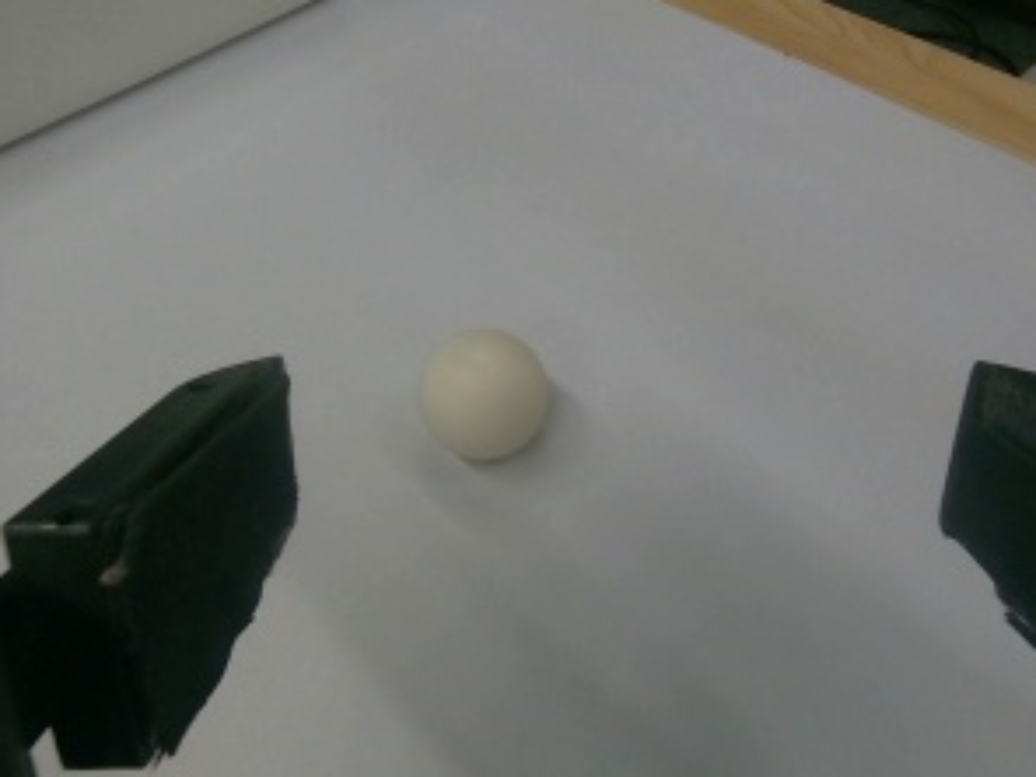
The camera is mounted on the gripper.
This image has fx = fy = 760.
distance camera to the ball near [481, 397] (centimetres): 21.9
